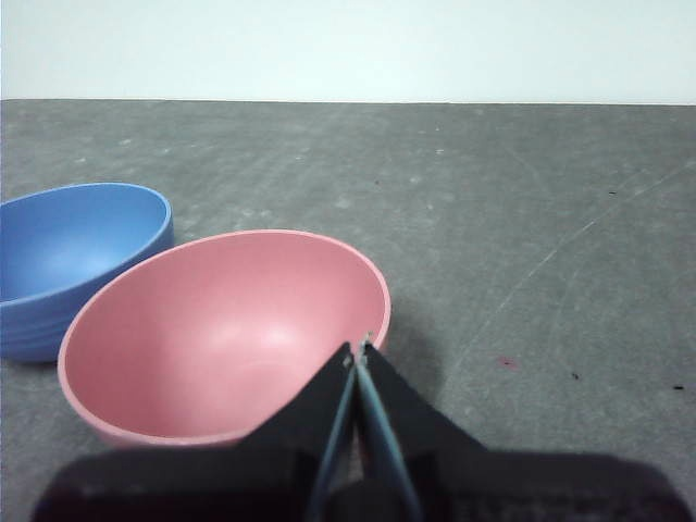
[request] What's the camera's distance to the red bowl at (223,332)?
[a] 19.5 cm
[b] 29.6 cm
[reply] [b] 29.6 cm
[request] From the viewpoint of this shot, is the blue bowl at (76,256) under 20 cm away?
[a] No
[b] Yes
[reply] [a] No
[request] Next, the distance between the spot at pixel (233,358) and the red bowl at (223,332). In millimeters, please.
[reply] 17 mm
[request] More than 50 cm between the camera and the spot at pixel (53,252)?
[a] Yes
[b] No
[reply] [b] No
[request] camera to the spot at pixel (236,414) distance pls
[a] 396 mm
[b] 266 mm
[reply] [b] 266 mm
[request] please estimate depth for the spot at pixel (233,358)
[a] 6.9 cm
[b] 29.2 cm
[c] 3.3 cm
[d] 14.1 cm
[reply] [b] 29.2 cm
